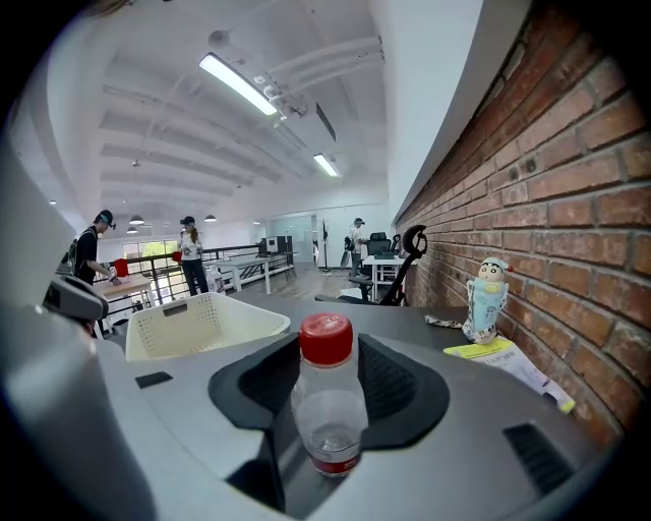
Q1. Is the surface at [343, 291] at a shallower depth than the surface at [273, 310]?
A1. no

Q2. How much distance separates the camera from the surface at [382, 323]? Answer in a sentence.
A2. The surface at [382, 323] has a depth from the camera of 0.47 m.

Q3. Is it the surface at [232, 150] or the surface at [278, 184] that's closer to the camera? Answer in a sentence.
A3. In the comparison between the surface at [232, 150] and the surface at [278, 184], the closer to the camera is the surface at [232, 150].

Q4. Distance of the surface at [217, 237] from camera < 8 m?
A4. yes

Q5. How far back from the lens is the surface at [292, 301]? Answer in a sentence.
A5. The surface at [292, 301] lies at roughly 0.69 m from the camera.

Q6. The surface at [343, 291] and the surface at [217, 237]: distance? Answer in a sentence.
A6. Going straight from the surface at [343, 291] to the surface at [217, 237] covers 5.76 m.

